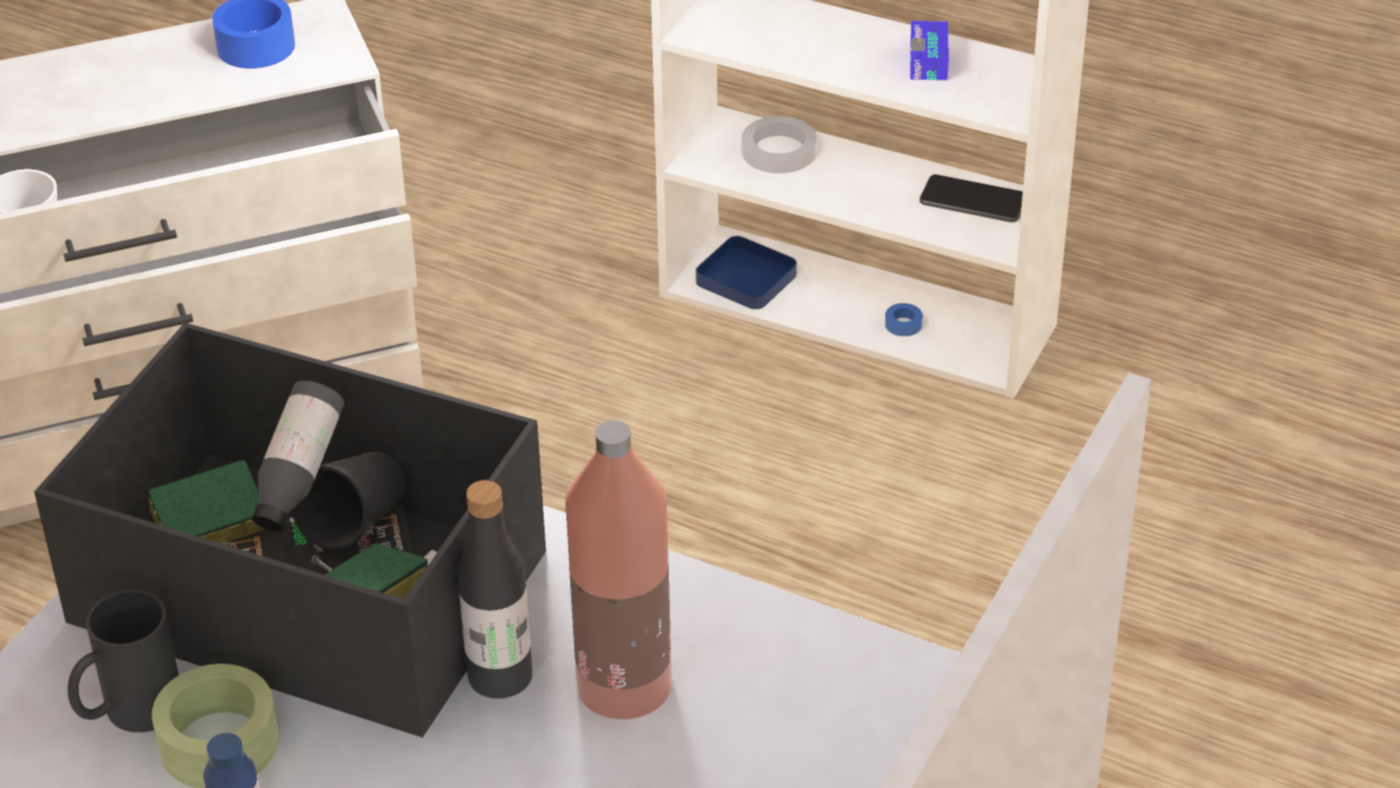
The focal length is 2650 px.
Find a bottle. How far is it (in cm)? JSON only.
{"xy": [493, 600], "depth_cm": 234.0}
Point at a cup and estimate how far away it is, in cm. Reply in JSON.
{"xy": [348, 499], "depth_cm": 255.7}
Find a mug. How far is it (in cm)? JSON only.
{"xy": [126, 659], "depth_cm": 233.5}
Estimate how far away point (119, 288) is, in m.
3.26
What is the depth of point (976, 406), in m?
3.77
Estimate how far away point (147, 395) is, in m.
2.53
